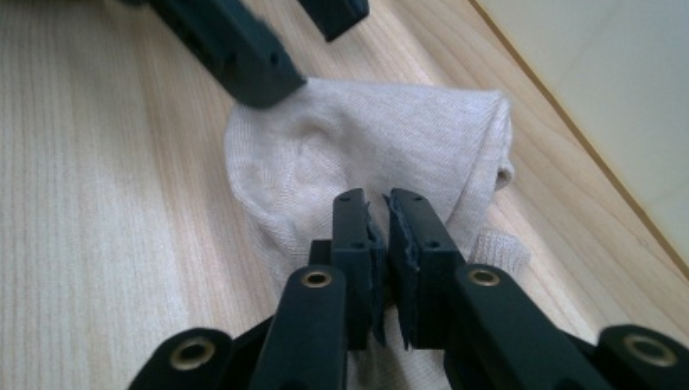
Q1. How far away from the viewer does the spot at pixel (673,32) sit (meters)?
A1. 0.105 meters

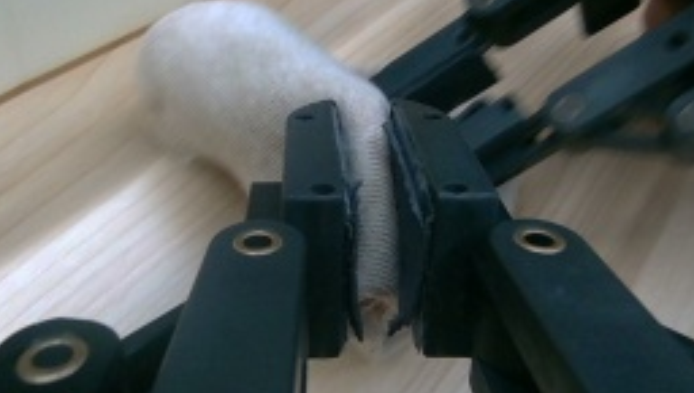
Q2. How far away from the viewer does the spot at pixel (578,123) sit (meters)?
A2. 0.123 meters

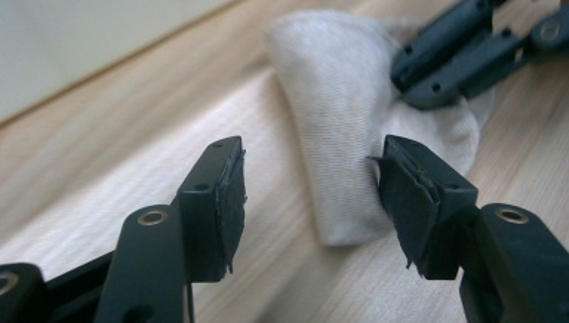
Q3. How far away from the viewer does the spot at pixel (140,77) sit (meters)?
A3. 0.142 meters

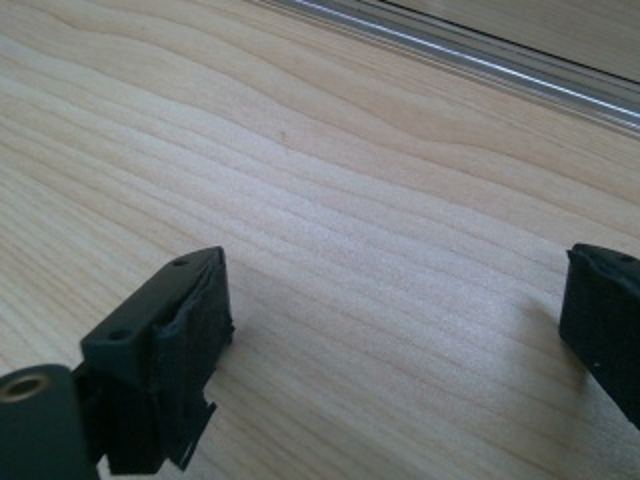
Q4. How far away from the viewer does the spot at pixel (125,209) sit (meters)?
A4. 0.125 meters

